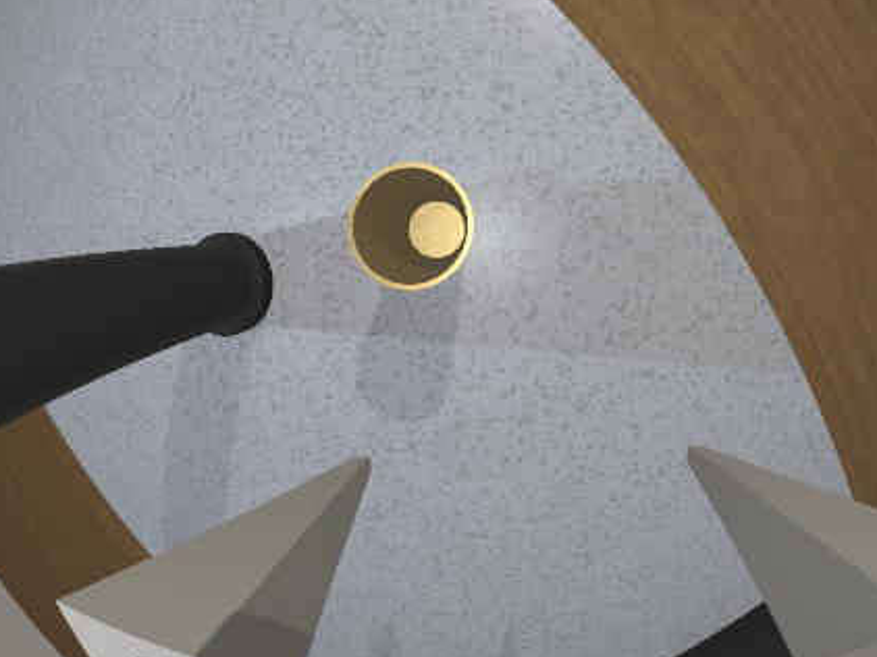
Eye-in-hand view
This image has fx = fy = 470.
- how far is the hand from the cup at the finger tips
- 26.4 cm
- Operator here: in the gripper camera, should I jog up or down to aim at point (x=676, y=466)?
- Down
- The gripper needs to line up with point (x=422, y=504); what side-to-side move does that take?
- 7.5 cm to the left
- How far forward is point (x=522, y=379), measured from the fingertips along where the gripper points?
- 24.4 cm
- My fingers vs point (x=676, y=466): how far apart, left to right?
- 15.6 cm to the right
- Do the fingers need to come up or go down in the wrist cam's view to aim at point (x=422, y=504)?
- Down
